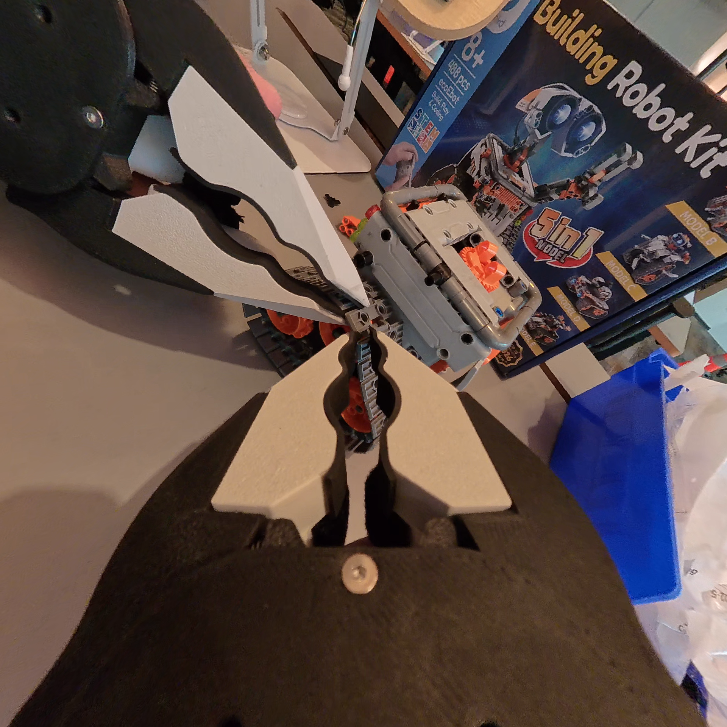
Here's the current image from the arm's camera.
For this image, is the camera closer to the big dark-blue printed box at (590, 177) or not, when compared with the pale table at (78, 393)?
Nope
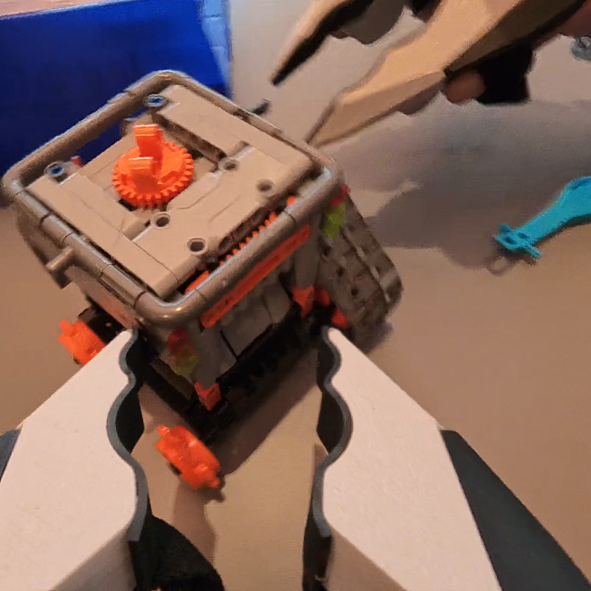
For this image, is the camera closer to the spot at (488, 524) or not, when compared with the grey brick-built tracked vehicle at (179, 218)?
Yep
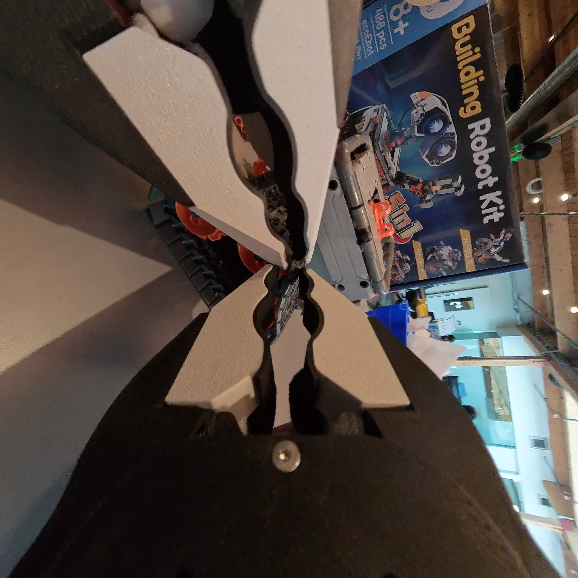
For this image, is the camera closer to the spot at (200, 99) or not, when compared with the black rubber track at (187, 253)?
Yep
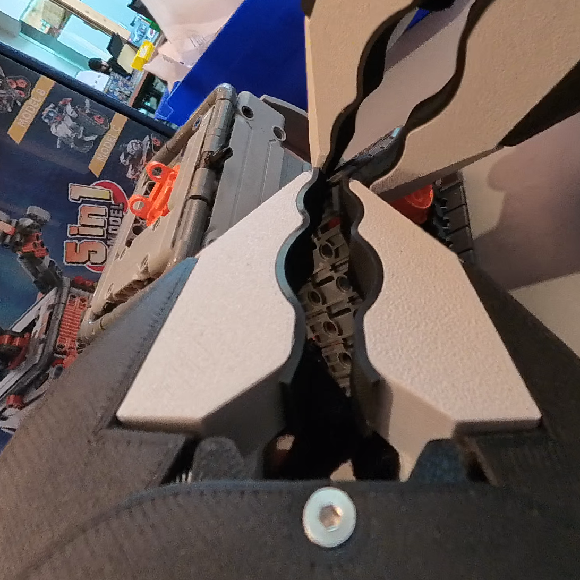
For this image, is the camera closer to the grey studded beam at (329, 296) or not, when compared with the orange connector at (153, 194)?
Yep
